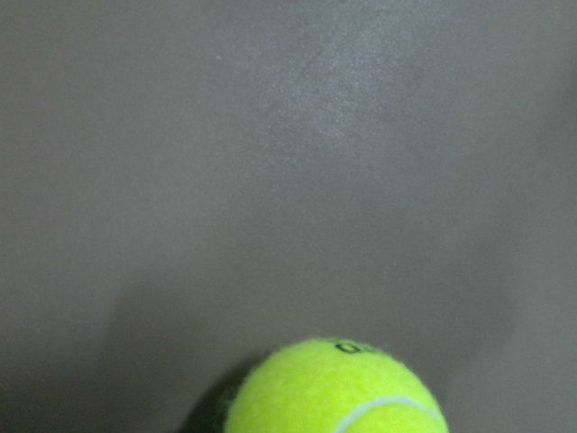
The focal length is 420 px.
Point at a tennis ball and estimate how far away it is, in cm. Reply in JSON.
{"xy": [321, 385], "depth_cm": 11.2}
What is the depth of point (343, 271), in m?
0.16
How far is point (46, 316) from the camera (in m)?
0.14
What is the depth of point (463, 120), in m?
0.18
